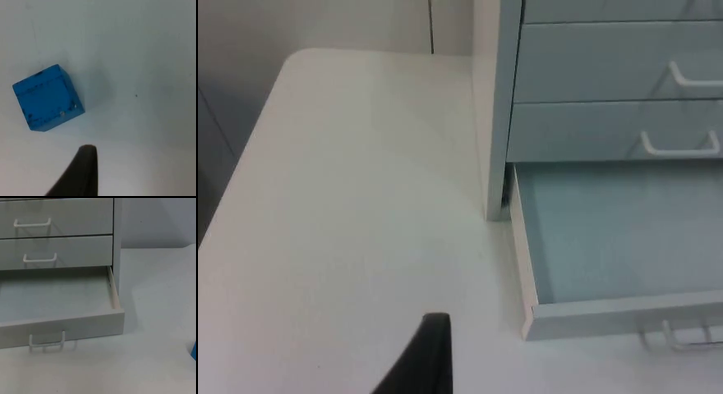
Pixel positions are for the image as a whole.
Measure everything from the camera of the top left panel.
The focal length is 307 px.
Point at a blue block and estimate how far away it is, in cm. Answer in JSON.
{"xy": [46, 98], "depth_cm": 30.0}
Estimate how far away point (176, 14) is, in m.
0.359
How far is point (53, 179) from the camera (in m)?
0.334
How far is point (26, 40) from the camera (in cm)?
36.9
